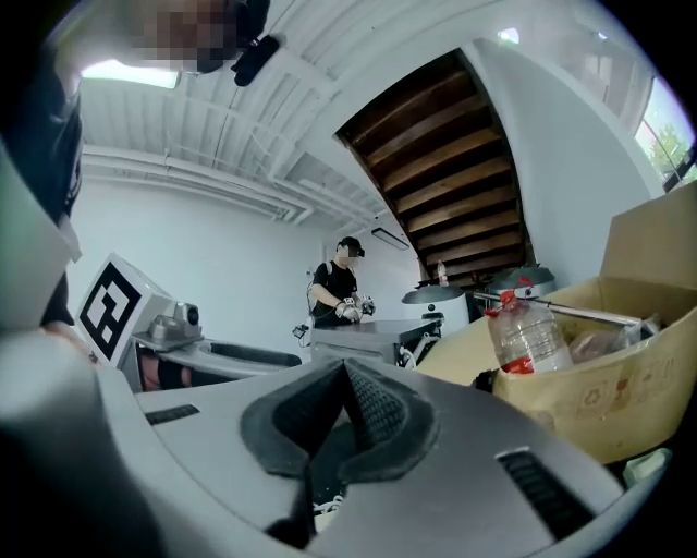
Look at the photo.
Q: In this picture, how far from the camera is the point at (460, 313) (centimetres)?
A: 102.9 cm
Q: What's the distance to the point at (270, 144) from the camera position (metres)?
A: 1.323 m
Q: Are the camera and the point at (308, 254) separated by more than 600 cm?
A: no
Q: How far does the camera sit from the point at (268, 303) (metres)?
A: 1.887 m
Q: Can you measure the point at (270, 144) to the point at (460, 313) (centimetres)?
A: 227.7 cm
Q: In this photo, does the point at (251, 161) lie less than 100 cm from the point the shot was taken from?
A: no
